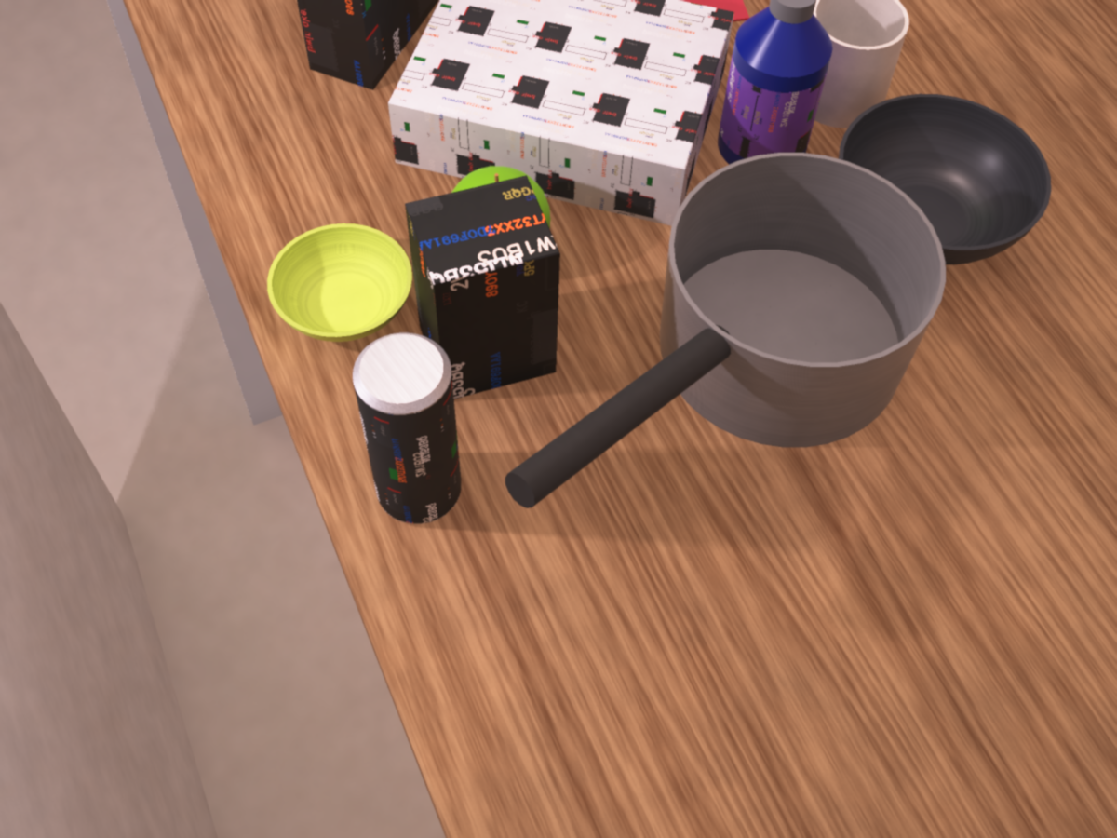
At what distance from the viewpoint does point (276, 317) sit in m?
0.861

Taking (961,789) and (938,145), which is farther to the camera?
(938,145)

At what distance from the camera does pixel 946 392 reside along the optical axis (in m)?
0.840

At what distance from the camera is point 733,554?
30.42 inches

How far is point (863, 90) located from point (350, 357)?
42.7cm

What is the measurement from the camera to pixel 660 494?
79.4cm

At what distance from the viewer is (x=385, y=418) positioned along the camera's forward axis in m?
0.674

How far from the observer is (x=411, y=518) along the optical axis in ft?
2.519

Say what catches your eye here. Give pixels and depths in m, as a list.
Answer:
- bowl (955,169): 0.933 m
- box (566,96): 0.895 m

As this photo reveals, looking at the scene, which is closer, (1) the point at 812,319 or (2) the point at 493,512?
(2) the point at 493,512

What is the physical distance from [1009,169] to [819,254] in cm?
15.6

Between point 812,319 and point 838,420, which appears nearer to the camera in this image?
point 838,420

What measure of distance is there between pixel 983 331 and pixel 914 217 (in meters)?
0.114

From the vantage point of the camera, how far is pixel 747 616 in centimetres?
75.1

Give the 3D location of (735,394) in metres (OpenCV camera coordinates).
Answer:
(0.110, -0.015, 0.781)

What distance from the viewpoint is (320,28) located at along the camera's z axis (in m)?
0.947

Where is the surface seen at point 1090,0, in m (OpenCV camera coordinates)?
(0.444, -0.349, 1.054)

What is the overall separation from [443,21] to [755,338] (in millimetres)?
333
